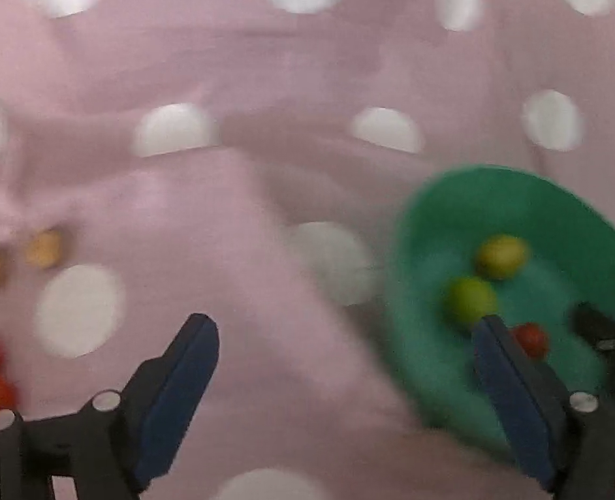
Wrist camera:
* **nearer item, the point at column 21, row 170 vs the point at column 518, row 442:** The point at column 518, row 442
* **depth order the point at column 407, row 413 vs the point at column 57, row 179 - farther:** The point at column 57, row 179
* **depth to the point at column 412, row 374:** 18.7 cm
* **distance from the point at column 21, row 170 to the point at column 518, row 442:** 34.9 cm
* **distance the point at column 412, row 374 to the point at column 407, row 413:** 2.5 cm
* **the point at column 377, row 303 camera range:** 27.2 cm
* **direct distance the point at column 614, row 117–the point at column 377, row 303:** 36.2 cm
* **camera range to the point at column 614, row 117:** 34.3 cm
